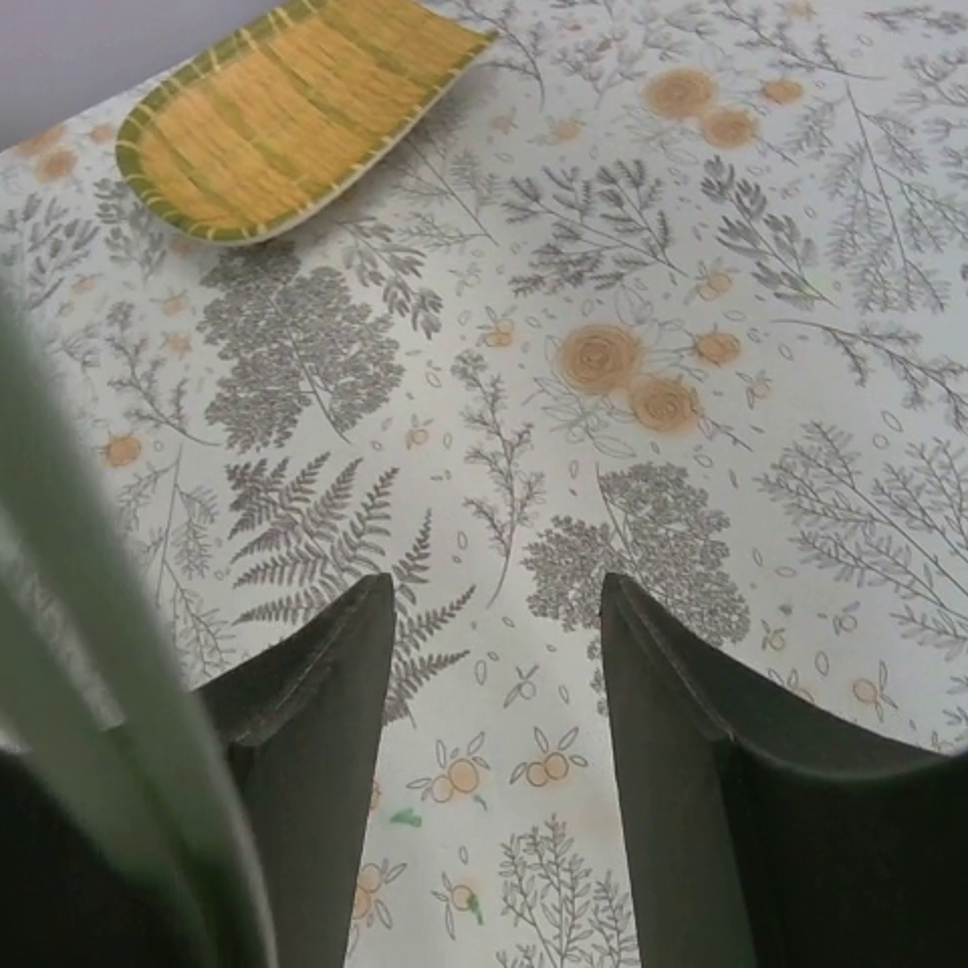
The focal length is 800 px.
[request] how much further forward from the fingertips to the flowery cloth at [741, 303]
A: 14.2 cm
B: 23.2 cm
[reply] B
[request] Figure out whether the flowery cloth lies left or right of the hand.
A: right
B: left
[reply] A
[request] you're the gripper. is the leaf-printed tray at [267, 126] less than 20 cm from your fingertips?
A: No
B: Yes
[reply] A
